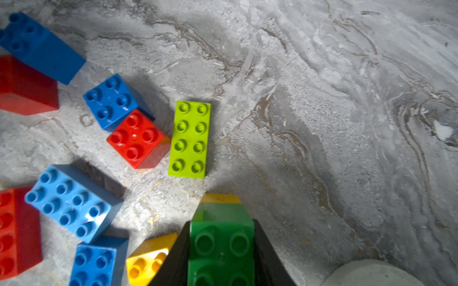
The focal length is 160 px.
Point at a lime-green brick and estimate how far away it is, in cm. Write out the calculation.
Position in the image: (191, 122)
Endpoints: (186, 177), (193, 102)
Span in pixels = √((193 - 186)² + (177 - 102)²) = 75 px
Actual span ≈ 6.3 cm
Distance from the camera = focal length · actual span / span in pixels = 160 · 6.3 / 75 = 13.4 cm
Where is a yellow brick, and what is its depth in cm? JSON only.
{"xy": [143, 263], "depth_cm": 12.0}
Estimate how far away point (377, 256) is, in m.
0.154
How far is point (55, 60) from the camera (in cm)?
14.5
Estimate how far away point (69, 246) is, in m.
0.145
